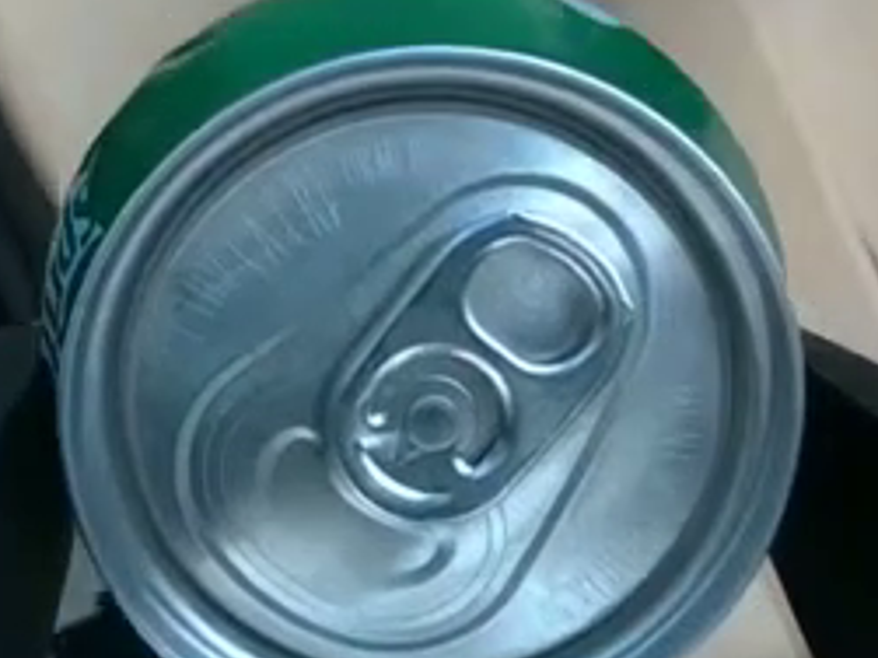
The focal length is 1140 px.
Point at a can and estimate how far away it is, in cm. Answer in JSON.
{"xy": [421, 334], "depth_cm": 9.1}
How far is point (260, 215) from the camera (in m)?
0.090
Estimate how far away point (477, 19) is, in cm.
9.1
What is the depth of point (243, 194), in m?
0.089
